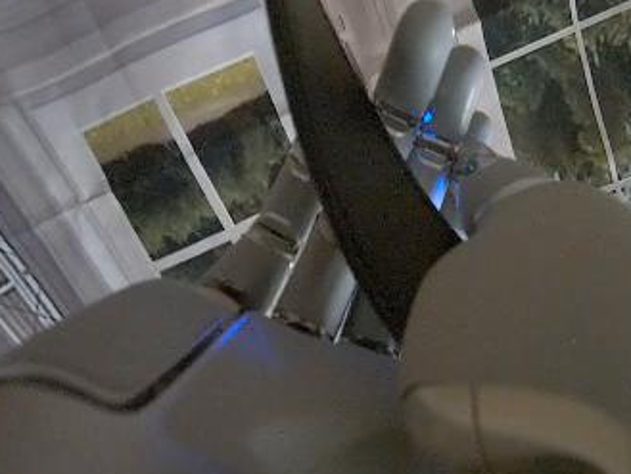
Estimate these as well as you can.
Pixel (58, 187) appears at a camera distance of 42.7 centimetres.
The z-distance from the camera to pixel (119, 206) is 42.9 centimetres.
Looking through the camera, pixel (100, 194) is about 42.7 centimetres away.
